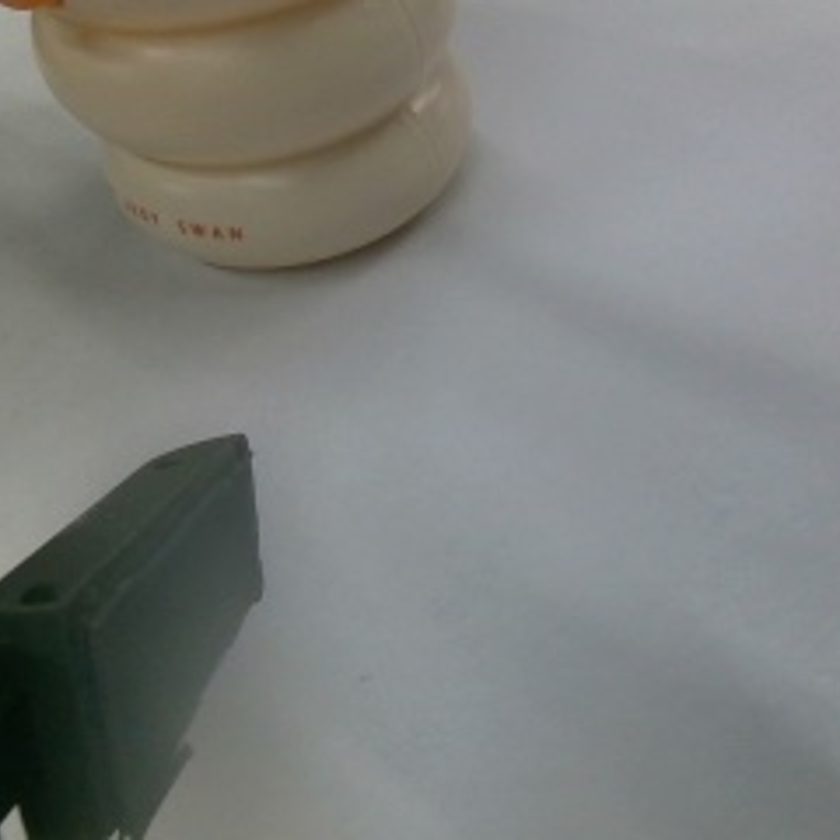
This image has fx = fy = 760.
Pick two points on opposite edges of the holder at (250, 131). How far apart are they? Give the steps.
Actual size ≈ 9.1 cm
Opposite edges: (96, 134), (467, 134)
Size in pixels = 467 - 96 = 371 px
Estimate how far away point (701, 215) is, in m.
0.20
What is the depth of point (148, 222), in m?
0.19
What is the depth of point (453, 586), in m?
0.15
